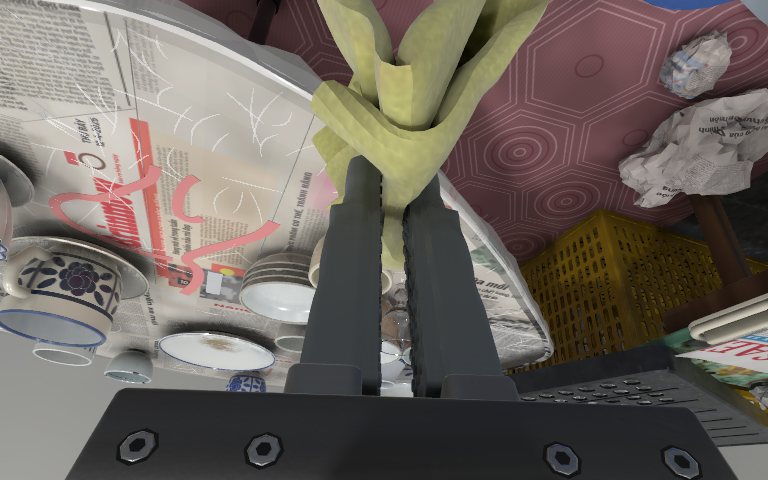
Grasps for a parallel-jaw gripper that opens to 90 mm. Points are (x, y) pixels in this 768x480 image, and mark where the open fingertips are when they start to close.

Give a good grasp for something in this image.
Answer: [[655, 79], [735, 40]]

